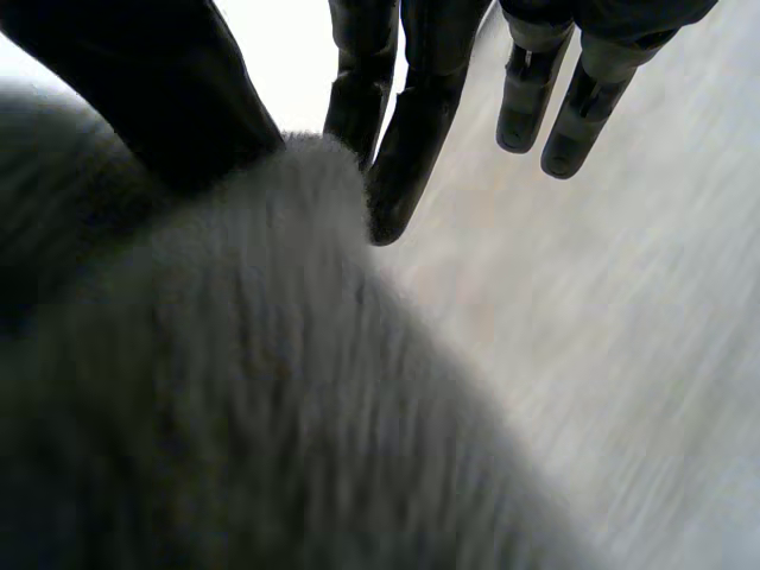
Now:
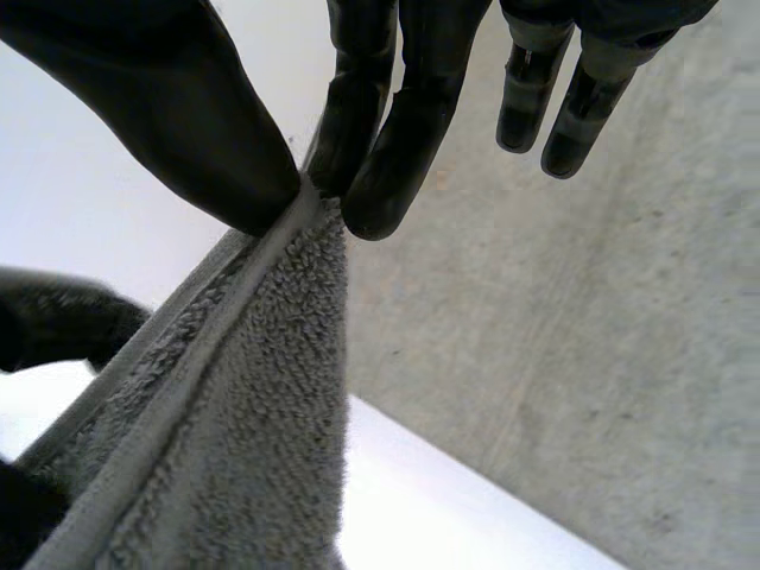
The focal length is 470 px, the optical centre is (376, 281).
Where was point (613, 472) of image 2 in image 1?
out of view
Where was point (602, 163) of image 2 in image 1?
[692, 342]
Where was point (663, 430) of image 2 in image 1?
out of view
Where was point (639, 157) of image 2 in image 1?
[746, 342]
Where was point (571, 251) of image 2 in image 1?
[646, 456]
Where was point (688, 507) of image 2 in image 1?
out of view
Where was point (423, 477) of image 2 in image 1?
out of view
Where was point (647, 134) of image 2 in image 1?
[758, 314]
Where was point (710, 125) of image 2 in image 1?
out of view
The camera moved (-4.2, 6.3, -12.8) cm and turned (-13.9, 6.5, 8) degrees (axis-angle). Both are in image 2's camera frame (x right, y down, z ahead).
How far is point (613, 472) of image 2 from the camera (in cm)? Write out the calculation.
Match in image 1: out of view, so can't triangulate
Depth ≈ 58.6 cm
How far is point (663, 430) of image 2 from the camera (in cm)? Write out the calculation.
Match in image 1: out of view, so can't triangulate
Depth ≈ 56.4 cm
